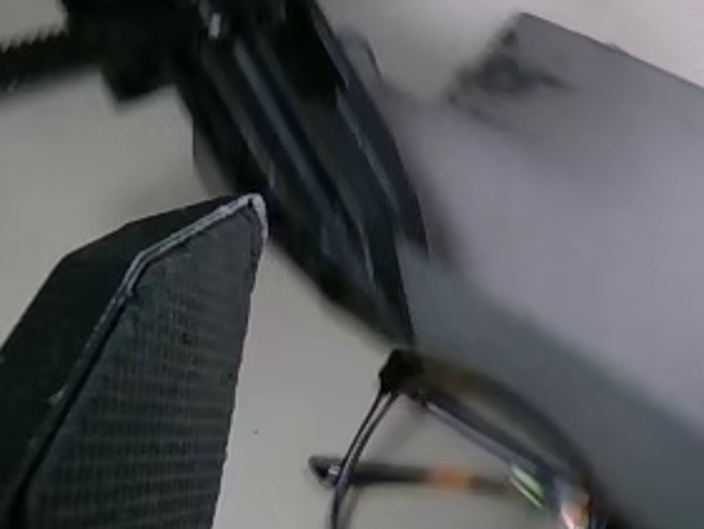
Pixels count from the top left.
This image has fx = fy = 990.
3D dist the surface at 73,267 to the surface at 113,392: 14 mm
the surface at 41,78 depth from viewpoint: 222 mm
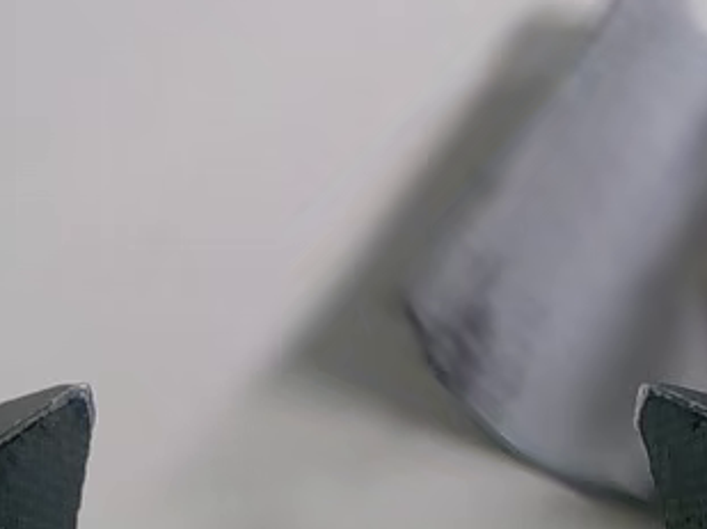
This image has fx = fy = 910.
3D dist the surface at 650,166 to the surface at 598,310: 45 mm
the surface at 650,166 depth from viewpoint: 234 mm
